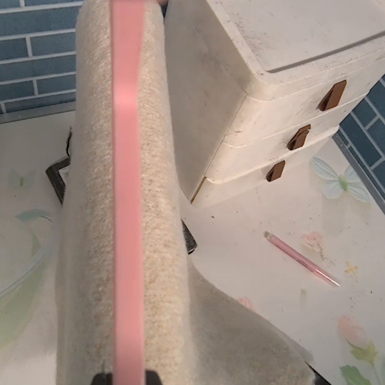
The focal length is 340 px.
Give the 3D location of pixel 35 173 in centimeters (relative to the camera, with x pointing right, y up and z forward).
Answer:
(-25.6, 2.8, 51.7)

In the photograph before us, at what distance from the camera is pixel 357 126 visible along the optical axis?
76.1cm

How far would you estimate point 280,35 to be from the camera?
420 mm

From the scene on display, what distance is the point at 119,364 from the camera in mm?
73

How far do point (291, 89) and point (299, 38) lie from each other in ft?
0.250

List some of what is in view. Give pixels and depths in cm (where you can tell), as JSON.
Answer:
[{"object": "pink pen", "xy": [301, 258], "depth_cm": 58.5}, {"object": "pink hanger", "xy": [128, 172]}]

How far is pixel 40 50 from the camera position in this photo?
506 mm

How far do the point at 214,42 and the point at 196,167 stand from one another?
17.6 centimetres

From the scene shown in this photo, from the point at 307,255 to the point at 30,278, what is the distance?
16.75 inches

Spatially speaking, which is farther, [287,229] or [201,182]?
[287,229]

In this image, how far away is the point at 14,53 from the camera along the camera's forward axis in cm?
48.8

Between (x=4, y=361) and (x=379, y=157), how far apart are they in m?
0.722

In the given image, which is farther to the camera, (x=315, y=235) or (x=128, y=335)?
(x=315, y=235)

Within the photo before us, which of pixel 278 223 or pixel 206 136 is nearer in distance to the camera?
pixel 206 136

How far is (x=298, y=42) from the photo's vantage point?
422 millimetres

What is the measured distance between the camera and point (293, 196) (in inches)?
25.28

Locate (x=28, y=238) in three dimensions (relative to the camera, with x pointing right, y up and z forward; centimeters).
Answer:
(-24.2, -6.4, 46.9)

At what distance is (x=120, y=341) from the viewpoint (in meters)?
0.075
